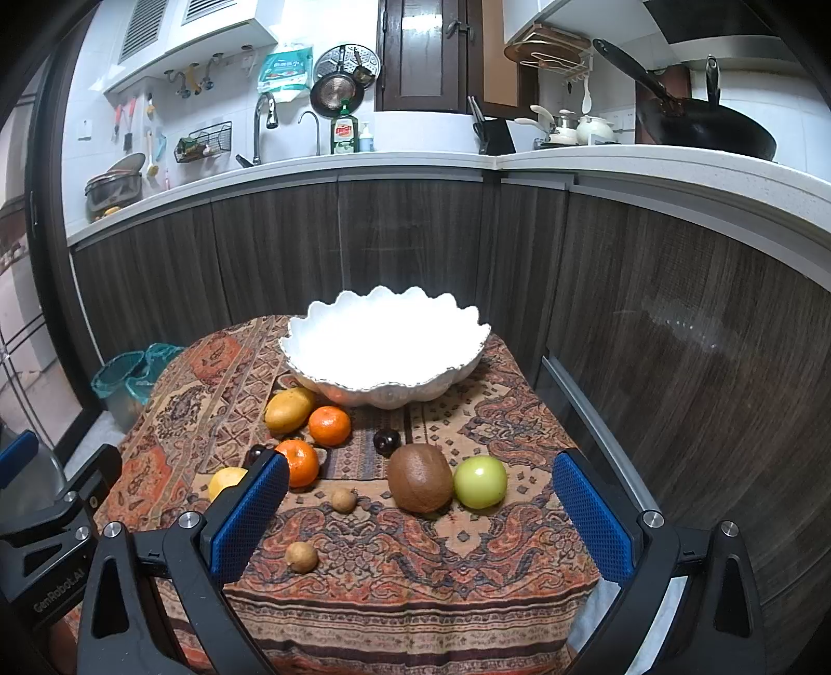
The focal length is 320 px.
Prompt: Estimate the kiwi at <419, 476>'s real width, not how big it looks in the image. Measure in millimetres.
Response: 53 millimetres

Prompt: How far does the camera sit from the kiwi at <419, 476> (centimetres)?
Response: 24.6 centimetres

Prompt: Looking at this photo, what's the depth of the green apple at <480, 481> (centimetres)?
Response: 24.8 centimetres

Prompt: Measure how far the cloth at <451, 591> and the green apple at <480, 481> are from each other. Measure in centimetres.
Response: 9.5 centimetres

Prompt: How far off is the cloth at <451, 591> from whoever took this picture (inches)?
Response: 7.6 inches

